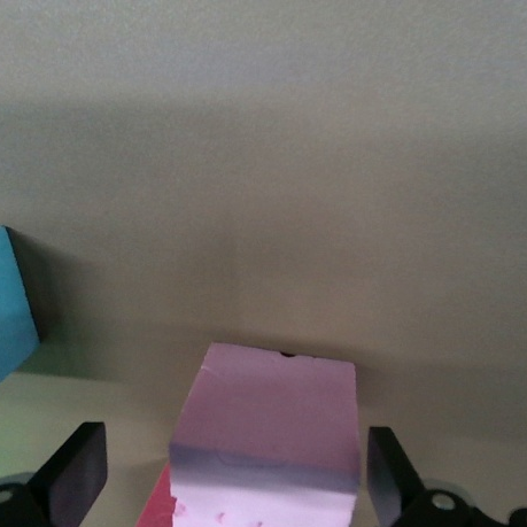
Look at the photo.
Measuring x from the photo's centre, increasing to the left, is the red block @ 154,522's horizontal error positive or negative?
positive
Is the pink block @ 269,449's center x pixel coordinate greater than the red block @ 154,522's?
yes
